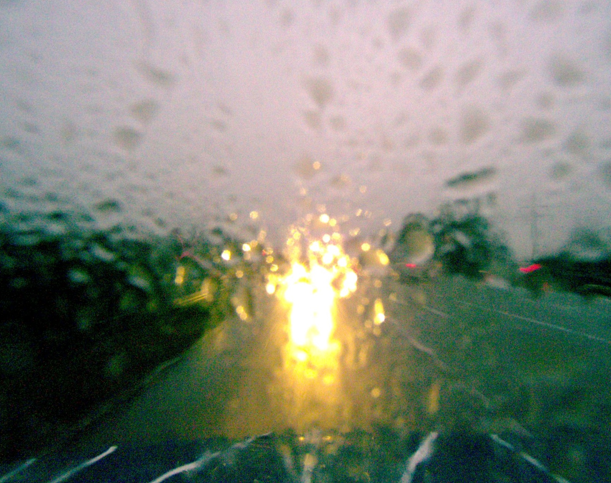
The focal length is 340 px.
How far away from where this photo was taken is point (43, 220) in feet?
37.9

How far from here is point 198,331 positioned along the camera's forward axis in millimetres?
7808

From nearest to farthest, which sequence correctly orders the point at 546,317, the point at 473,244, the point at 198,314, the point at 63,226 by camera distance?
the point at 546,317 → the point at 198,314 → the point at 63,226 → the point at 473,244

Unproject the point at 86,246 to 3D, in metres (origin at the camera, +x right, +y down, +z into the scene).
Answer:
(-7.49, 0.18, 12.09)

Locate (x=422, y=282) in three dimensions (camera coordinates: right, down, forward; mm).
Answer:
(6785, 2380, 19566)

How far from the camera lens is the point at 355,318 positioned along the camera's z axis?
9.66m

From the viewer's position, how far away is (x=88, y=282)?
10761 mm

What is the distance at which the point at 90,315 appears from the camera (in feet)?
32.8

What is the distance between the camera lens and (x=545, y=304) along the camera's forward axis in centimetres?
1101

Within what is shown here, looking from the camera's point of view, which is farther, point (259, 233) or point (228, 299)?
point (259, 233)

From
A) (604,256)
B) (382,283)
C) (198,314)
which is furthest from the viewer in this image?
(604,256)

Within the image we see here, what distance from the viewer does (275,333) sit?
25.4 feet

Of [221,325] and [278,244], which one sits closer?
[221,325]

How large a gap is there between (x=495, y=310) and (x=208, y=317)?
8482 millimetres

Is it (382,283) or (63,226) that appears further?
(382,283)

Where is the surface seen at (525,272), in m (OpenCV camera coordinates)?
(16.31, 2.31, 24.74)

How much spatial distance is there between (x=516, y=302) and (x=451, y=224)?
51.1 meters

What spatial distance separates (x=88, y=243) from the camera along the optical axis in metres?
11.1

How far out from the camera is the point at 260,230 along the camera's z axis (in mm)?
38759

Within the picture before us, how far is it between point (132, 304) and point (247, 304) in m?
3.81

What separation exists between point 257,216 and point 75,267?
28.1 metres

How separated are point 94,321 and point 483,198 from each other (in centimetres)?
6615

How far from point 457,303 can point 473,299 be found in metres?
1.41
